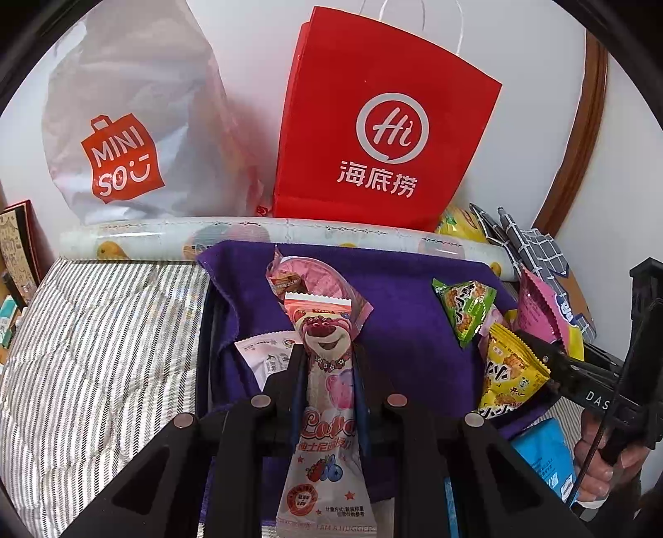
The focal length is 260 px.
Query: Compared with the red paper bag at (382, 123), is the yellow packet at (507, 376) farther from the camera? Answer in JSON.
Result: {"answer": false}
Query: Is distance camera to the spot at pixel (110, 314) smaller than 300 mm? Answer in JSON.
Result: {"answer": true}
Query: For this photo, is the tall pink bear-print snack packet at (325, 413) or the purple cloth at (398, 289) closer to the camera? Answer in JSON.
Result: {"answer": "tall pink bear-print snack packet"}
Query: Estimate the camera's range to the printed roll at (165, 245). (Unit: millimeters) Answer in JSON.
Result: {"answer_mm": 201}
